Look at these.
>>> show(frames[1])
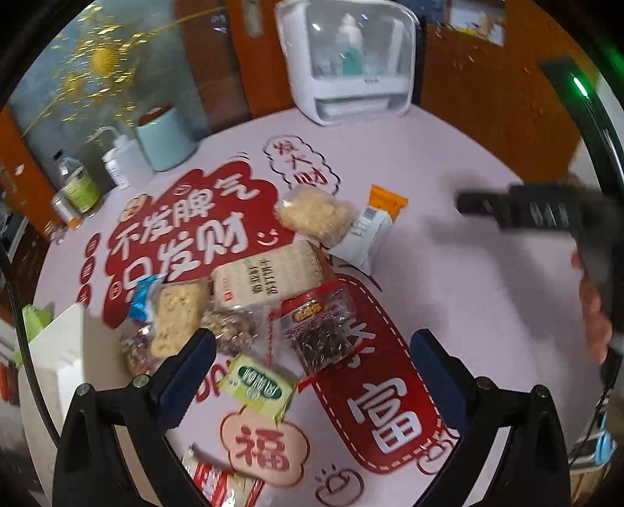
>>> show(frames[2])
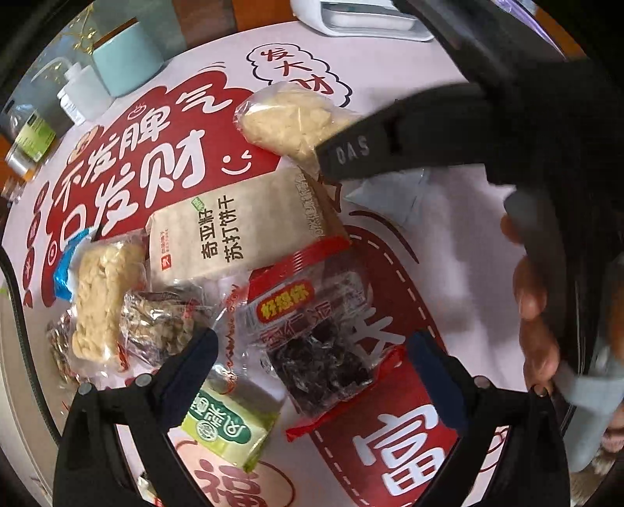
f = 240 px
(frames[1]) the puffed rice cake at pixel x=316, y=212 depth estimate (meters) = 0.266
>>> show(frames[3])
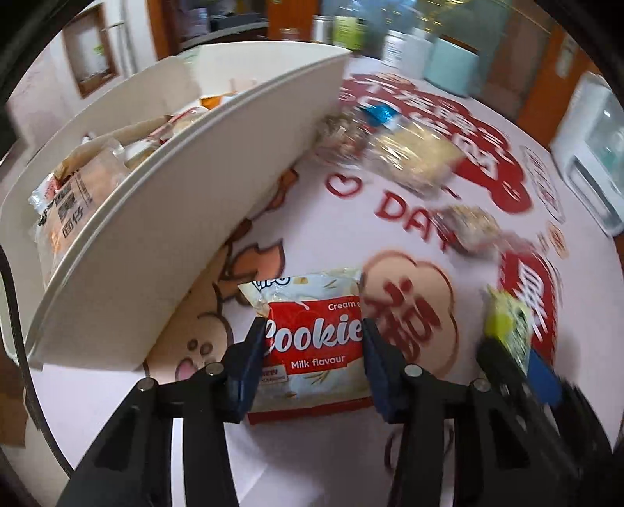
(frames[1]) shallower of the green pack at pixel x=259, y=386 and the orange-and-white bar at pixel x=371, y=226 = green pack
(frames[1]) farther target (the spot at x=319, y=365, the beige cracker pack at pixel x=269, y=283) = beige cracker pack at pixel x=269, y=283
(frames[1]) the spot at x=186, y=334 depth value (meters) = 0.201
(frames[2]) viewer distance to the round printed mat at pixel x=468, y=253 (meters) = 0.145
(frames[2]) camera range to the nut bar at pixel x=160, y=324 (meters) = 0.105
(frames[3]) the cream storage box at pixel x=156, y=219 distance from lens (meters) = 0.082
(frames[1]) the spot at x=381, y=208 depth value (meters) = 0.281
